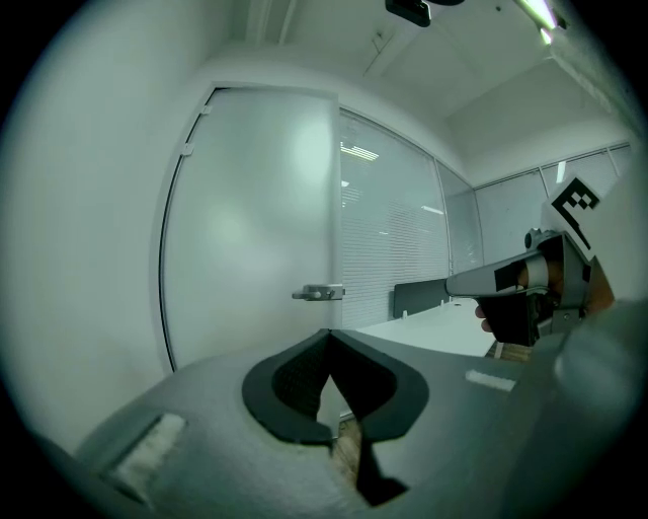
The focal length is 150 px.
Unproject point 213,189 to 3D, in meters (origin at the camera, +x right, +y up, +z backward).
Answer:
(-0.544, 0.332, -0.606)

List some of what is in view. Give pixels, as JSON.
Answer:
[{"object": "handle", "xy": [319, 294]}]

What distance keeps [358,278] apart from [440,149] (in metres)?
2.19

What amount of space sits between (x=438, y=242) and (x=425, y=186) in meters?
0.56

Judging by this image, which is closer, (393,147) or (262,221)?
(262,221)

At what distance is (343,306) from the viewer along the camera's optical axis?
0.84 meters

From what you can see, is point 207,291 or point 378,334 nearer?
point 207,291

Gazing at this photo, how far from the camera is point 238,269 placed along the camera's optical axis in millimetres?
645

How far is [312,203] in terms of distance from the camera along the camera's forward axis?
802 mm

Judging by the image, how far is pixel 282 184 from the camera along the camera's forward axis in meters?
0.74

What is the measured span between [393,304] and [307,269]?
0.66 m

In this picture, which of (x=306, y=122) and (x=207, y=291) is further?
(x=306, y=122)

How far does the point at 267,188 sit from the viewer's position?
2.337 ft

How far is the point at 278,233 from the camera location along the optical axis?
28.63 inches

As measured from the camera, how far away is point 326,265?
0.82 meters

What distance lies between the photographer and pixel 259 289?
26.66 inches

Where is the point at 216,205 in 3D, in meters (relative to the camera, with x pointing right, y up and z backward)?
(-0.517, 0.248, -0.612)

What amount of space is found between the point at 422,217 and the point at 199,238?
5.101 ft
